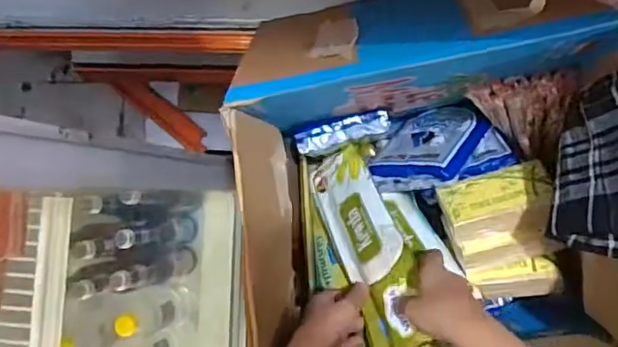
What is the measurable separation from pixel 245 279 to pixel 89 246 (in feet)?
1.66

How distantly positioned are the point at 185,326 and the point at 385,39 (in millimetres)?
770

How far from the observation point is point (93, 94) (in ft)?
4.62

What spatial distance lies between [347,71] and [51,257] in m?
0.45

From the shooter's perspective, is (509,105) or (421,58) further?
(509,105)

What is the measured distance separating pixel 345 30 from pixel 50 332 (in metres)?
0.52

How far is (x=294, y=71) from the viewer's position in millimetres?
471

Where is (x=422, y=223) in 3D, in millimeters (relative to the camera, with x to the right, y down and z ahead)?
(135, 58, 642)

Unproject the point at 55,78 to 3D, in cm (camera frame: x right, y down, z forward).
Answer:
(-63.1, -24.2, 139.8)

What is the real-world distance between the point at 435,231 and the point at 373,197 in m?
0.08

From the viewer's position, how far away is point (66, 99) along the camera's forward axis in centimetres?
141.2

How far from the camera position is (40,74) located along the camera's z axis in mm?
1395

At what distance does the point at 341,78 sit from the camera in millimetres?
468

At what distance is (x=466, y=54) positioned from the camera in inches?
18.05

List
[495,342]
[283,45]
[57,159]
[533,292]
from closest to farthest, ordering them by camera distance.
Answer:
[495,342], [283,45], [57,159], [533,292]

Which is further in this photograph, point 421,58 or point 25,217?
point 25,217

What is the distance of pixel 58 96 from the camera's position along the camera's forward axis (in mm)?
1413

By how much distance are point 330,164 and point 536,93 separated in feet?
0.89

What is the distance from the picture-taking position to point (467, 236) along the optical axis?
1.900 ft

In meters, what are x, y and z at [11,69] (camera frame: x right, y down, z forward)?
(-0.735, -0.261, 1.388)

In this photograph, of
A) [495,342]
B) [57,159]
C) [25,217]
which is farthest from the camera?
[25,217]

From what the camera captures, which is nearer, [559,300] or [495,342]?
[495,342]

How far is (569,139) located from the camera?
48.5 centimetres
